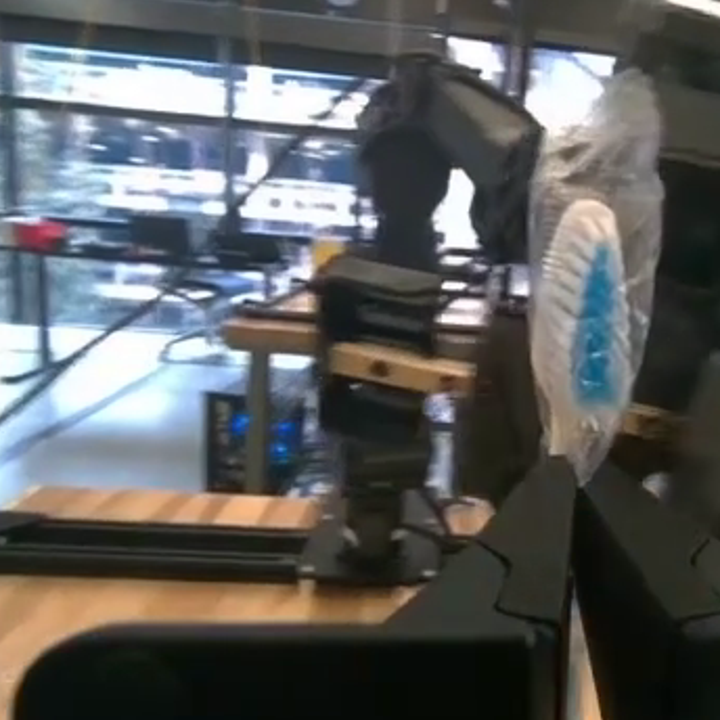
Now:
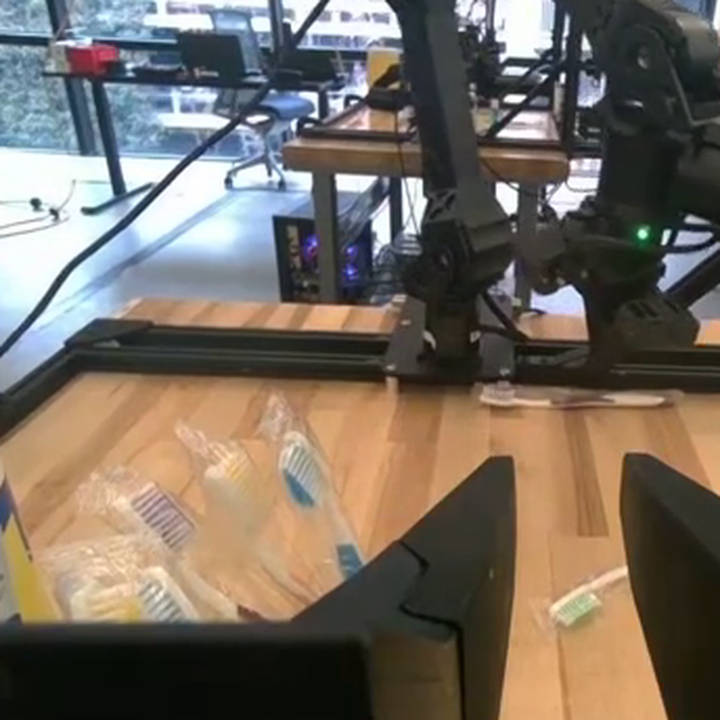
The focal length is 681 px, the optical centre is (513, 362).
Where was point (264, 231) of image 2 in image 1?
[194, 405]
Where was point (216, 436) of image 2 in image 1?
hidden
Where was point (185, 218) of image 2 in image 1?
[112, 390]
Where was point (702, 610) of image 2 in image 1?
on the gripper
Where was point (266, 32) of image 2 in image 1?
[221, 215]
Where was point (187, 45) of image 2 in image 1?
[135, 225]
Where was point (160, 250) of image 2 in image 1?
[79, 422]
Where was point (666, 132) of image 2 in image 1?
hidden
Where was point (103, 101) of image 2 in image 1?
[44, 272]
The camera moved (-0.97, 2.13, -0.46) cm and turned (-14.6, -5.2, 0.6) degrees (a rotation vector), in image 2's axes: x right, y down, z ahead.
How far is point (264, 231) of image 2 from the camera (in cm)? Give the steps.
In image 1: (194, 405)
Lens distortion: small
With the camera's turn undone = (194, 405) rotated by (14.6, 5.2, -0.6) degrees = (262, 234)
Disparity in y = 234 - 231 = 3 px, too small to triangulate
Depth ≈ 370.2 cm
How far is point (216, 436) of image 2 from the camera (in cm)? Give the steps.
In image 1: hidden, so can't triangulate
Depth ≈ 57.7 cm
